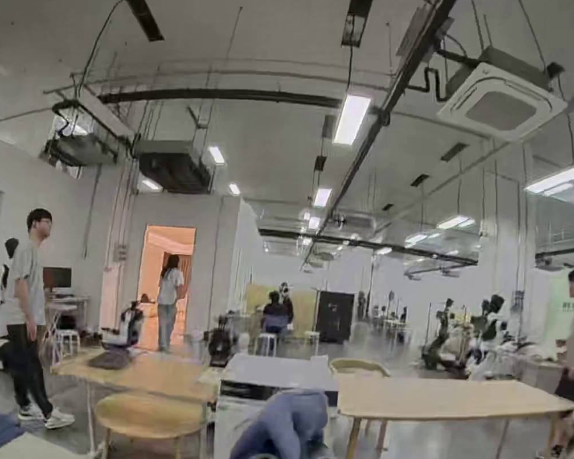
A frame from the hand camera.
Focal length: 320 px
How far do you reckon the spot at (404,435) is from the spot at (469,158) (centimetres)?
672.0

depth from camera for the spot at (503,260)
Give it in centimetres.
552.4

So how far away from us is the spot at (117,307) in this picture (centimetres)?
596.2

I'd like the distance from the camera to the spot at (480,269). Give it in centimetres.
600.9

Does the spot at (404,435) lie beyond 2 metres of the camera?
Yep.

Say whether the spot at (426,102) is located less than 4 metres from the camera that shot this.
Nope.

